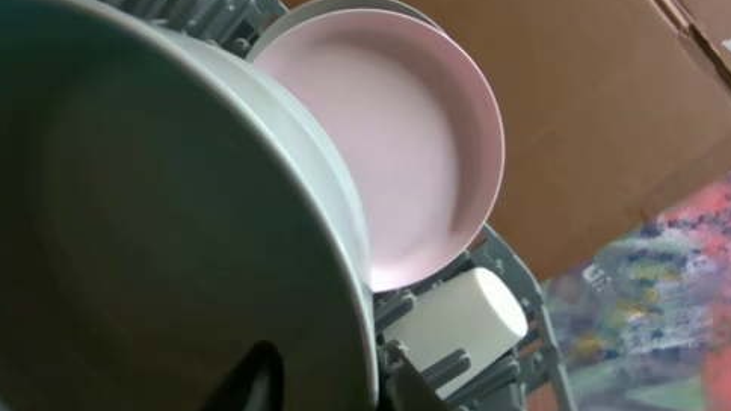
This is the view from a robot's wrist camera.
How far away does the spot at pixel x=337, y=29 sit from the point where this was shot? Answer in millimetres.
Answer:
~321 millimetres
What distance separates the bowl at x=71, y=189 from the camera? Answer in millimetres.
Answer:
~126 millimetres
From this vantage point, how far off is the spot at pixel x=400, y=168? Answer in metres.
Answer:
~0.352 metres
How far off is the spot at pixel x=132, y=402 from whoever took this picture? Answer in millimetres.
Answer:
~127 millimetres
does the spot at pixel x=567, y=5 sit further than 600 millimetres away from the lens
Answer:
yes
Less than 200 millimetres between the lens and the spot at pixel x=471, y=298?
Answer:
no
